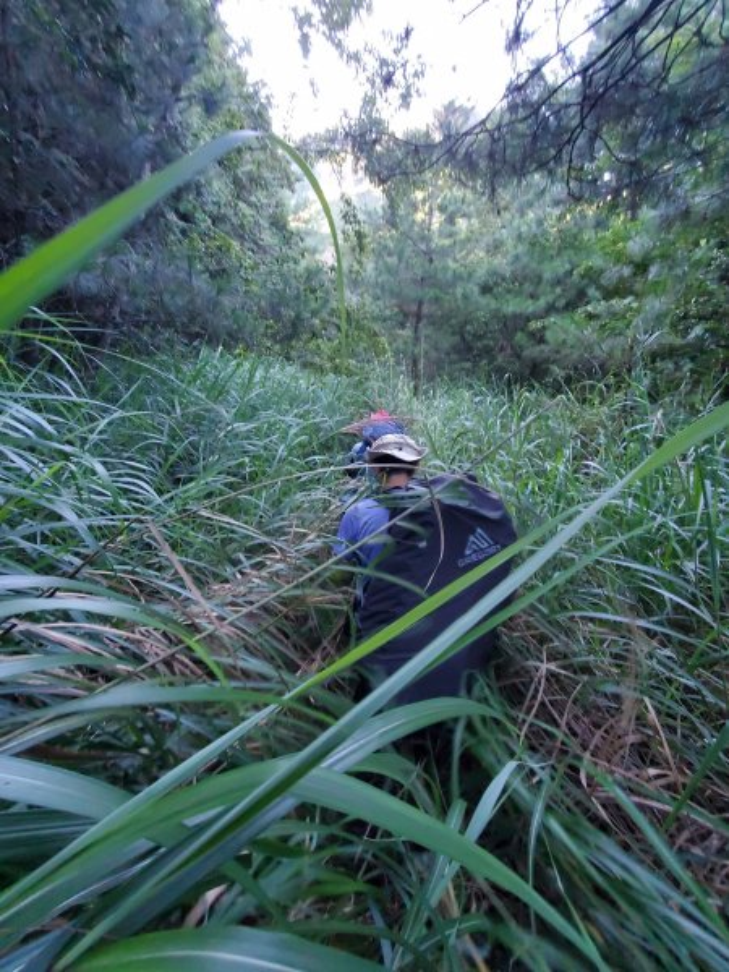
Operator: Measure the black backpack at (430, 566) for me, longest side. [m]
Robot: 0.75 metres
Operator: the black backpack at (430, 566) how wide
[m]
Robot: 0.39 metres
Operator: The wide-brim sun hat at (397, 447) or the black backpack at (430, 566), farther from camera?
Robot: The wide-brim sun hat
